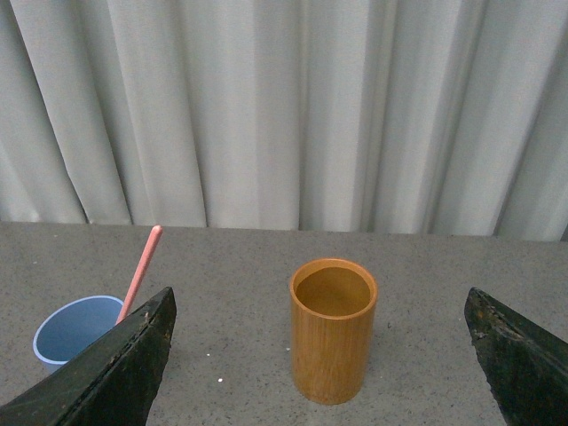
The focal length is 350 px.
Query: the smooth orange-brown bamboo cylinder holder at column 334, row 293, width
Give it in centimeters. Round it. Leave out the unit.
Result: 7
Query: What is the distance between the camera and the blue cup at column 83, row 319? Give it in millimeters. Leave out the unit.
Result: 354
